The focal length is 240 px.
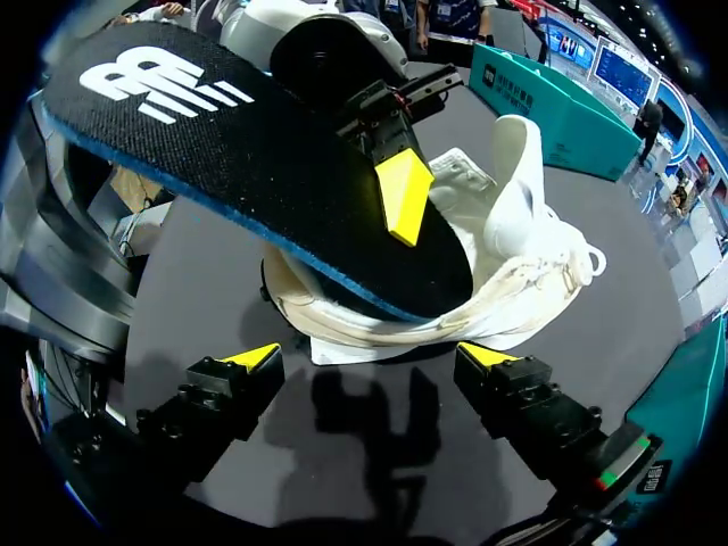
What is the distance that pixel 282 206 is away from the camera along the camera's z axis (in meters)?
0.064

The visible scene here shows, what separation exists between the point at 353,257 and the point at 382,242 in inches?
0.73

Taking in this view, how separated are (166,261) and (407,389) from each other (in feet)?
1.049

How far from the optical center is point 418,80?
118mm

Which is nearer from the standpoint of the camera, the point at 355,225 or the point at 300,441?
the point at 355,225

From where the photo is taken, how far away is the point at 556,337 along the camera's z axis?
0.585 ft

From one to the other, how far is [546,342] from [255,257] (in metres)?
0.307

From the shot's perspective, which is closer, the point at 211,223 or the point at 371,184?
the point at 371,184

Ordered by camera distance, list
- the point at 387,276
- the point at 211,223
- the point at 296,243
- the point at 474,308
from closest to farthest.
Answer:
the point at 296,243 < the point at 387,276 < the point at 474,308 < the point at 211,223

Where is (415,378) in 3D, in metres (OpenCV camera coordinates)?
(0.037, 0.092, 0.174)

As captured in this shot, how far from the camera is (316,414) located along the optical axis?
16.0 centimetres

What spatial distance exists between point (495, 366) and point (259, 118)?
0.388 feet

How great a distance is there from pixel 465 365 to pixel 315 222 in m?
0.086

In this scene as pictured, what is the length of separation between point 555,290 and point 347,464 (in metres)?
0.212

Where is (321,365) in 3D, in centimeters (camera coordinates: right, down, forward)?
(-3.9, 8.4, 18.0)

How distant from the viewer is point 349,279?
0.250 ft

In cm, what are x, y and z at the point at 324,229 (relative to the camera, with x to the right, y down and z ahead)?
(-1.4, -1.0, 7.4)

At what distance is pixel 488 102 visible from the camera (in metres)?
0.422

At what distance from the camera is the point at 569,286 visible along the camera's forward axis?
0.479 ft

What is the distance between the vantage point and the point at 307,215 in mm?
70

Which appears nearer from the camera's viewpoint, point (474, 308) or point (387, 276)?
point (387, 276)

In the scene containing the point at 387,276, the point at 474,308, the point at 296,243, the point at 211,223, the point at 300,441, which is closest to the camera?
the point at 296,243

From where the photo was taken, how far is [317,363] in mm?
171
